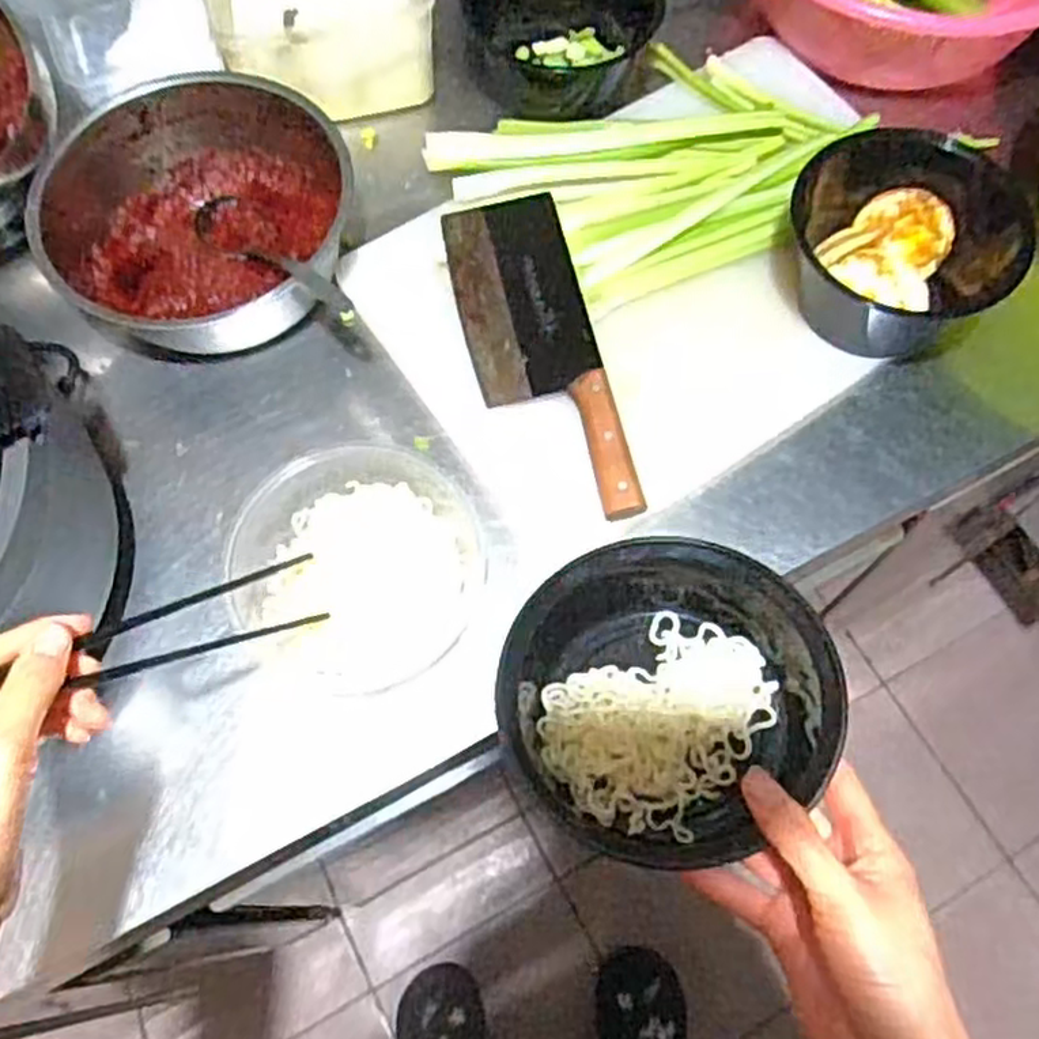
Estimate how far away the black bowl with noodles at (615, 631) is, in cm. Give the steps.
Edges: (494, 703), (848, 703)
Real size ≈ 18.7 cm
Apparent size = 848 - 494 = 354 px
Focal length ≈ 890 px
Distance from the camera = focal length × real size / apparent size = 890 × 18.7 / 354 = 47.0 cm
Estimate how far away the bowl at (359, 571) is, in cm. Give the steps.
Edges: (224, 569), (486, 569)
Real size ≈ 18.3 cm
Apparent size = 486 - 224 = 262 px
Distance from the camera = focal length × real size / apparent size = 890 × 18.3 / 262 = 62.2 cm
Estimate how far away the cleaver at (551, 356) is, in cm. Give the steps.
Edges: (514, 199), (611, 521)
Real size ≈ 26.0 cm
Apparent size = √((611 - 514)² + (521 - 199)²) = 336 px
Distance from the camera = focal length × real size / apparent size = 890 × 26.0 / 336 = 68.9 cm
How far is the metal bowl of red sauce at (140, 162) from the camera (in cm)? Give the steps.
Edges: (25, 206), (350, 206)
Real size ≈ 26.2 cm
Apparent size = 350 - 25 = 325 px
Distance from the camera = focal length × real size / apparent size = 890 × 26.2 / 325 = 71.7 cm
